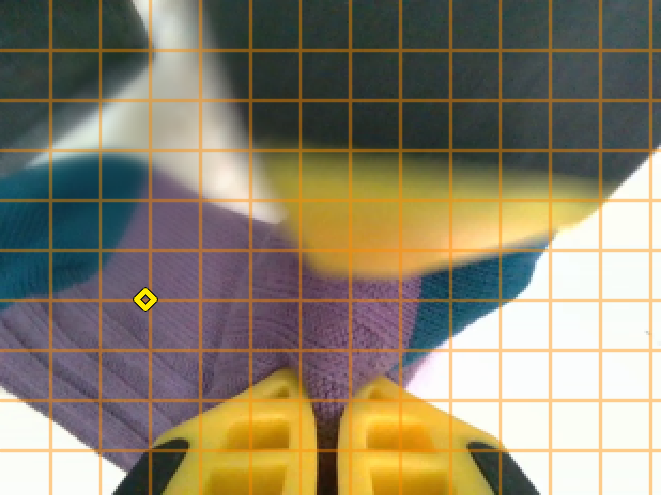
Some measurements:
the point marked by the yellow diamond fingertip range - 0.06 metres
